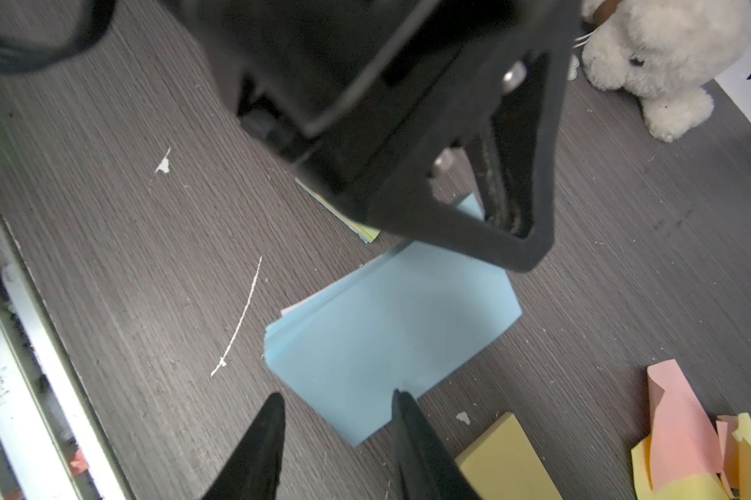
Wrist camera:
gap fingertips the yellow paper page at pixel (499, 463) ... 17.9 cm
the blue page at pixel (386, 335) target offset from the fingertips ... right by 1.2 cm / up by 2.1 cm / forward by 0.7 cm
